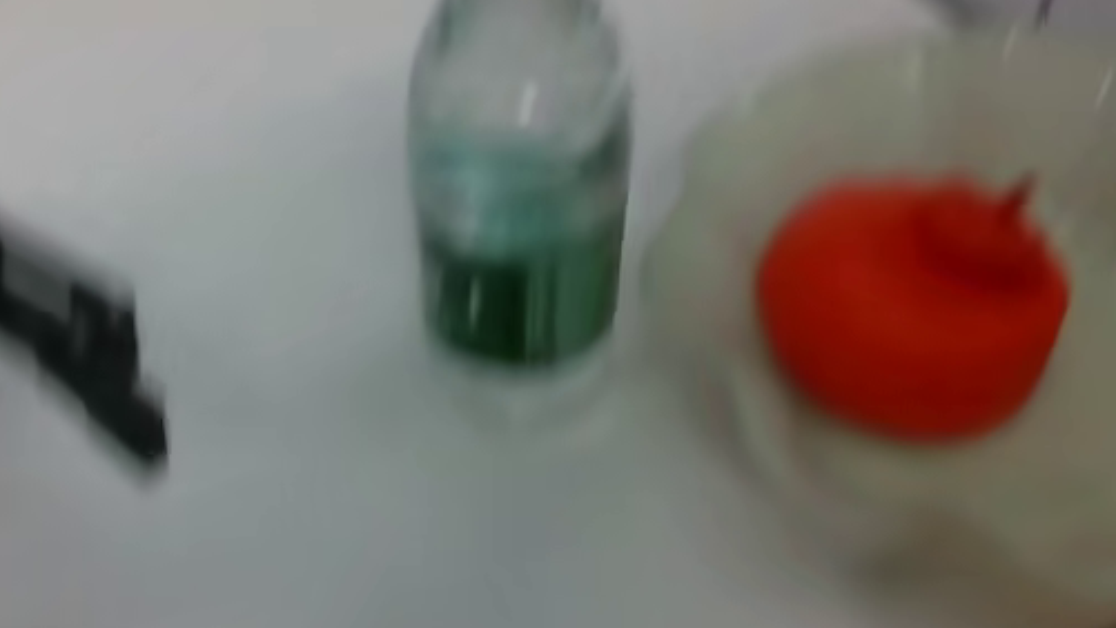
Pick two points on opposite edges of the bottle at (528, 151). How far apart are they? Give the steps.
True span ≈ 5.6 cm
Edge pixels: (410, 151), (629, 151)
Span in the image = 629 − 410 = 219 px
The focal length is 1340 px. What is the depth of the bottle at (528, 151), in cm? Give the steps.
Depth = focal length × true span ÷ span in the image = 1340 × 5.6 ÷ 219 = 34.3 cm
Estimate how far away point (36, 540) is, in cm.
40.7
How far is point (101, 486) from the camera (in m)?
0.418
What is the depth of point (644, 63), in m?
0.539
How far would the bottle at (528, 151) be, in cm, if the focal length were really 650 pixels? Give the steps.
Depth = focal length × true span ÷ span in the image = 650 × 5.6 ÷ 219 = 16.6 cm
